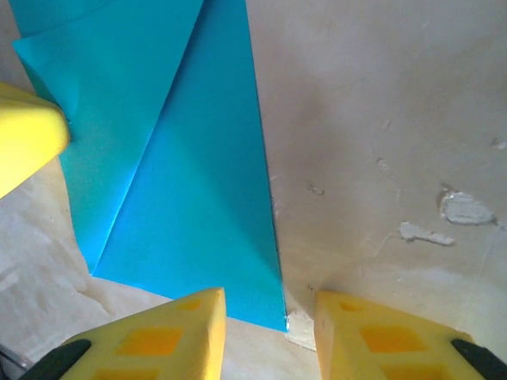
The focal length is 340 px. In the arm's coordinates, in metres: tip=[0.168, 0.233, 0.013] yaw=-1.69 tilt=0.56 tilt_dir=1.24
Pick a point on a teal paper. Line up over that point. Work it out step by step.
Teal paper: pixel (170, 193)
Spot straight below the gripper: (280, 294)
Offset right in the picture ≈ -0.039 m
Offset up in the picture ≈ 0.025 m
Picture right, in the arm's axes = (cos(yaw), sin(yaw)) = (cos(-1.69), sin(-1.69)) = (-0.119, -0.993)
Picture up, in the arm's axes = (-sin(yaw), cos(yaw)) = (0.993, -0.119)
Move = offset right * picture right + offset up * picture up = -0.039 * (-0.119, -0.993) + 0.025 * (0.993, -0.119) = (0.029, 0.036) m
Goal = tip + move = (0.168, 0.233) + (0.029, 0.036) = (0.197, 0.269) m
Length of the move = sqrt(0.029^2 + 0.036^2) = 0.046 m
Lined up to begin with (within 0.02 m)? 0.046 >= 0.02, so no
